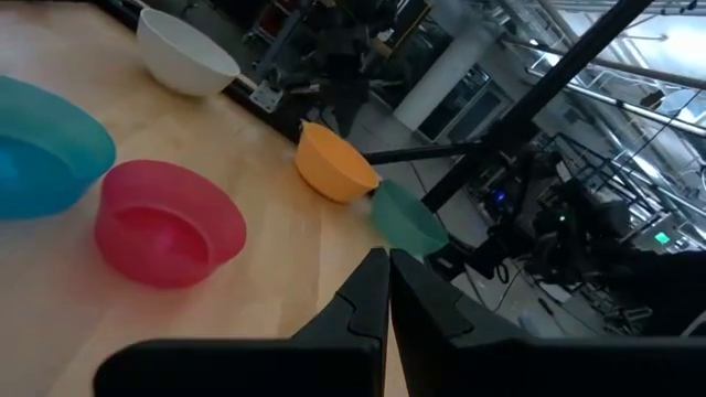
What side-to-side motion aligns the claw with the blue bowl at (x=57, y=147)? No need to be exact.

Roughly 0.27 m left for the blue bowl at (x=57, y=147).

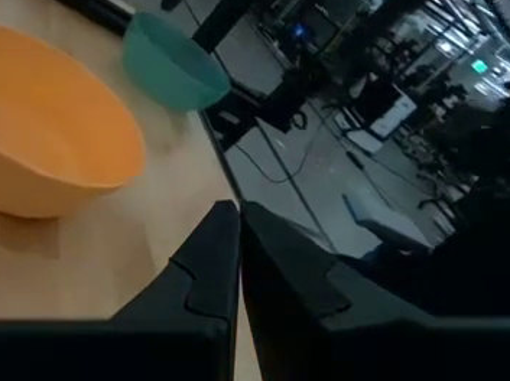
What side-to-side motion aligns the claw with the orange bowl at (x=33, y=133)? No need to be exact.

Roughly 0.15 m left for the orange bowl at (x=33, y=133).

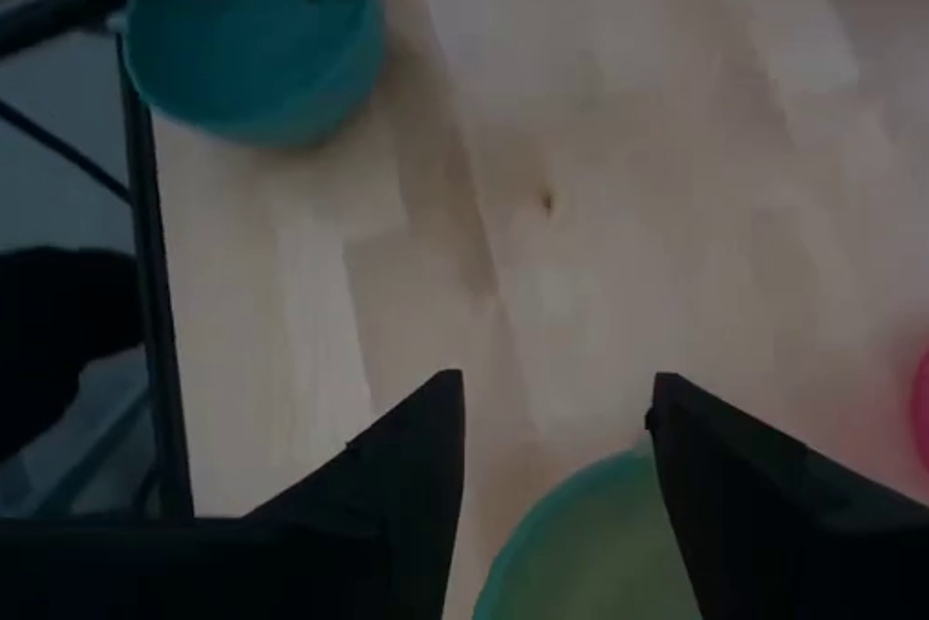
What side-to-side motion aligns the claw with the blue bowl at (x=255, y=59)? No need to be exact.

Roughly 0.16 m left for the blue bowl at (x=255, y=59).

